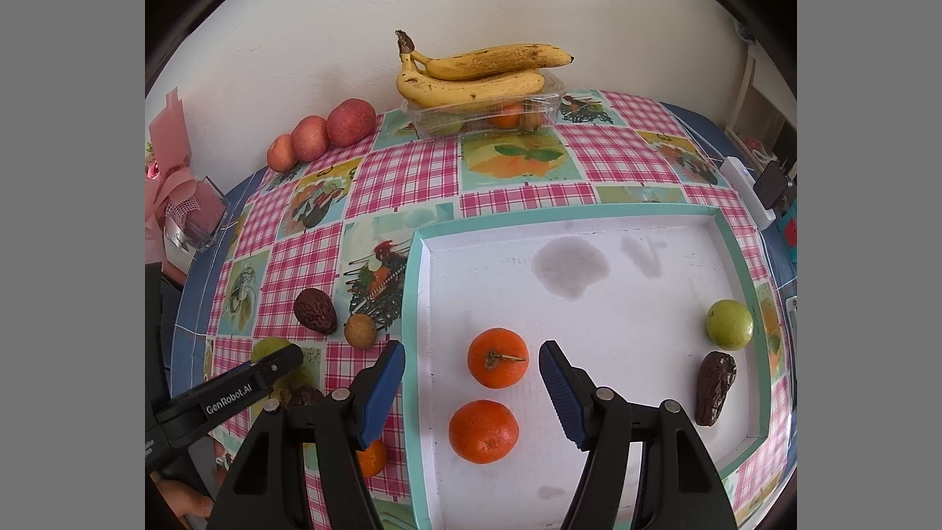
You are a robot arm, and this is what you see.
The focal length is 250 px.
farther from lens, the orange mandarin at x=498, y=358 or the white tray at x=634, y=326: the white tray
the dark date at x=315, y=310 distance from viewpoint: 168 millimetres
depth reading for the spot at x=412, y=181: 232 millimetres
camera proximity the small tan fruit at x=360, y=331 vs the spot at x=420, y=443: the spot at x=420, y=443
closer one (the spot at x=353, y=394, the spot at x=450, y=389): the spot at x=353, y=394
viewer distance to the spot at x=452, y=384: 153 millimetres
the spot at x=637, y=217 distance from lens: 168 millimetres
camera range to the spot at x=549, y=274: 174 millimetres
